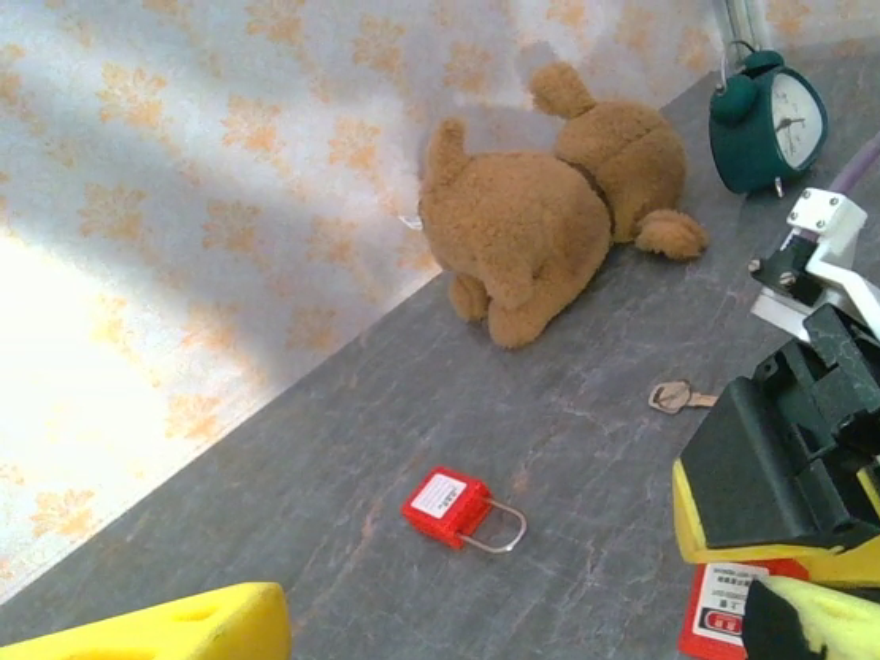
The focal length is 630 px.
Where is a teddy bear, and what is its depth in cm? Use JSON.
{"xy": [524, 226], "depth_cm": 44.8}
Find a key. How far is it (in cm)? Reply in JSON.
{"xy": [674, 395], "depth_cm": 37.5}
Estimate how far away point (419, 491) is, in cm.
39.2
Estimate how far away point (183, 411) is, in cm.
60.6
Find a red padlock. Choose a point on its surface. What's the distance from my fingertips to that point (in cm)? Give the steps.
Where the fingertips would meet: at (507, 613), depth ≈ 9.4 cm
Red padlock: at (449, 506), depth ≈ 36.8 cm
Forward = object depth - fingertip depth = 36.8 - 9.4 = 27.4 cm
Right of the fingertips ≈ -3.1 cm
Down from the fingertips ≈ 3.9 cm
Distance = sqrt(forward^2 + right^2 + down^2) = sqrt(27.4^2 + (-3.1)^2 + 3.9^2) = 27.8 cm
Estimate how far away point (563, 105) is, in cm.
53.3
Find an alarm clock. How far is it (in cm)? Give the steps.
Location: (766, 111)
Opposite edges: (763, 188), (773, 52)
Size in pixels = sqrt((773 - 763)^2 + (188 - 52)^2) = 136 px
Real size ≈ 10.3 cm
Distance = focal length * real size / size in pixels = 630 * 10.3 / 136 = 47.7 cm
